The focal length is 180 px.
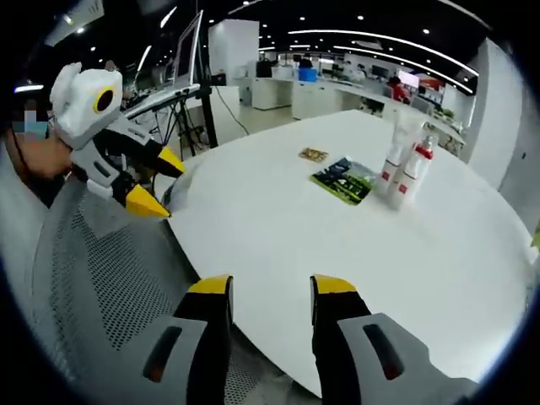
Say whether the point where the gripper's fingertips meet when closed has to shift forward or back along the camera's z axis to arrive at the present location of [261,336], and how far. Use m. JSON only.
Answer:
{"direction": "forward", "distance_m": 0.027}

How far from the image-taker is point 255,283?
0.205 m

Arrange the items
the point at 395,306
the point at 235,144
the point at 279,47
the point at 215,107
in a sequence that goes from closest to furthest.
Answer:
the point at 395,306 → the point at 235,144 → the point at 215,107 → the point at 279,47

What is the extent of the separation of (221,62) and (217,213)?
4.625m

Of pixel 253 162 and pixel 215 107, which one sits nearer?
pixel 253 162

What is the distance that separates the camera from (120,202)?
131 millimetres

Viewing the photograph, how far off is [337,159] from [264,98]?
3.479 metres

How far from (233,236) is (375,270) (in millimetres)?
216

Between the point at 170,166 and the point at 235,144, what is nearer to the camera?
the point at 170,166

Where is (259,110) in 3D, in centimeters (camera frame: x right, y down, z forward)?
(-25.6, -185.4, 342.6)

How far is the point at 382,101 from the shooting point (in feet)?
5.618

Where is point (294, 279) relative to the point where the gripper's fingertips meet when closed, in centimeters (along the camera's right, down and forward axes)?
(1.8, 4.7, 8.1)

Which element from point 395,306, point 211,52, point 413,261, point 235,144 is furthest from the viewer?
point 211,52

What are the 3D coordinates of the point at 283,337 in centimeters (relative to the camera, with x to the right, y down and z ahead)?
(1.3, 15.3, 15.3)

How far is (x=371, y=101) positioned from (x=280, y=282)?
383.1 cm

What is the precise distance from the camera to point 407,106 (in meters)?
1.964

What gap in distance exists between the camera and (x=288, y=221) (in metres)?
0.282

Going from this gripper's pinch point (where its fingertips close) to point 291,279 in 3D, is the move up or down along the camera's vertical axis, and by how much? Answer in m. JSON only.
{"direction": "down", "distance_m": 0.046}

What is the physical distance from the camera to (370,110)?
2899 mm

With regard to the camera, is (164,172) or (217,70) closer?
(164,172)

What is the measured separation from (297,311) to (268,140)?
458 millimetres

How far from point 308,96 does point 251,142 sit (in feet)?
8.501

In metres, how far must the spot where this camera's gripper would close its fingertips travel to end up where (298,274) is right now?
0.099

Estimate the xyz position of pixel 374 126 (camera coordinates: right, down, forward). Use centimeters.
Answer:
(47.9, -33.8, 68.7)

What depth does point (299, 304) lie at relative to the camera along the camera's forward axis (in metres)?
0.184

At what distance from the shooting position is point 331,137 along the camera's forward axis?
1.773 feet

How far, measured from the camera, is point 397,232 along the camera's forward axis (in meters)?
0.253
